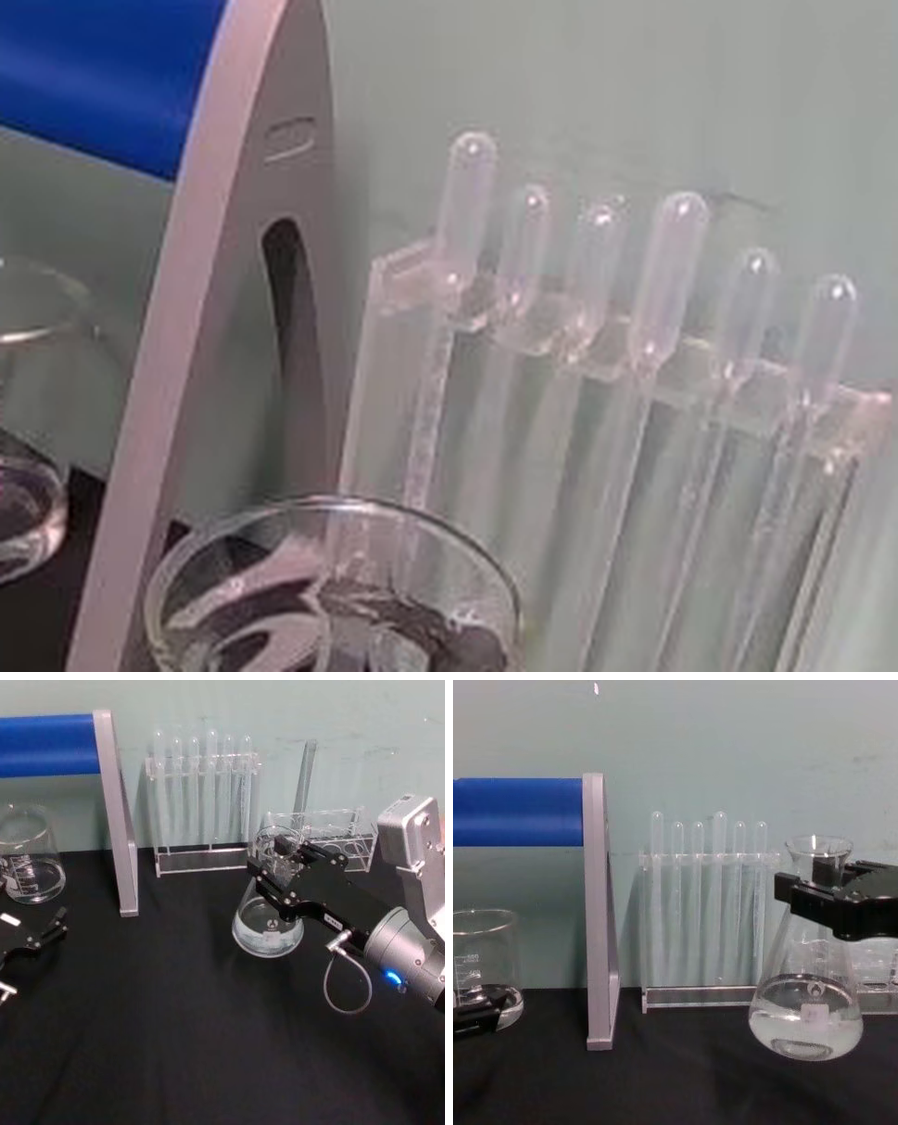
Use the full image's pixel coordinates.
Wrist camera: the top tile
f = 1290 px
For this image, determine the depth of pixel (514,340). About 16.1 in.
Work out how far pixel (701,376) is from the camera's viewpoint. About 15.4 in.
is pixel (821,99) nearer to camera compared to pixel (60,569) Yes.
